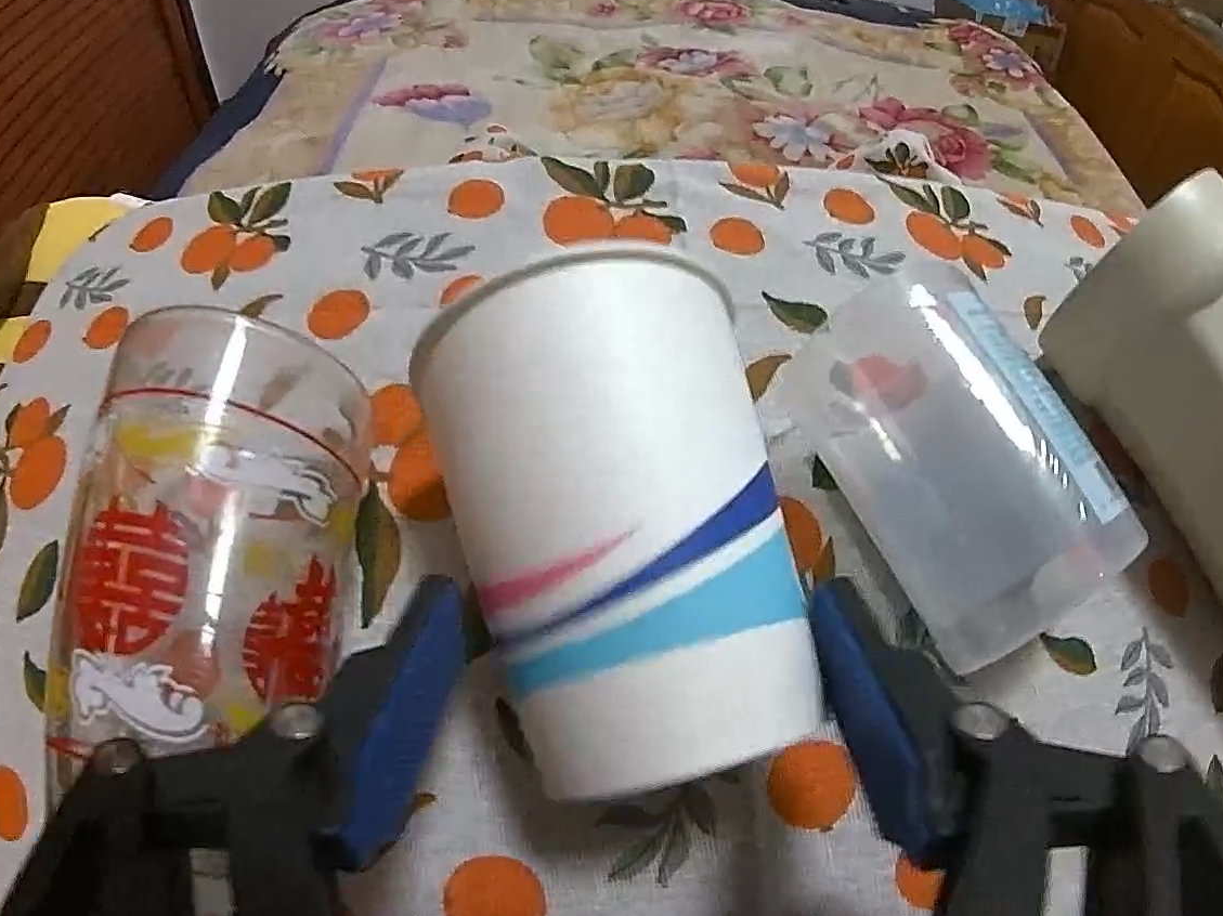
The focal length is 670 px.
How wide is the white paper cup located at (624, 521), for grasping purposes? 5.3 cm or so.
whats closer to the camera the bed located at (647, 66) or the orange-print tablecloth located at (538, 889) the orange-print tablecloth
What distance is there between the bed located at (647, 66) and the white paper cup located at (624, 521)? Approximately 91.3 cm.
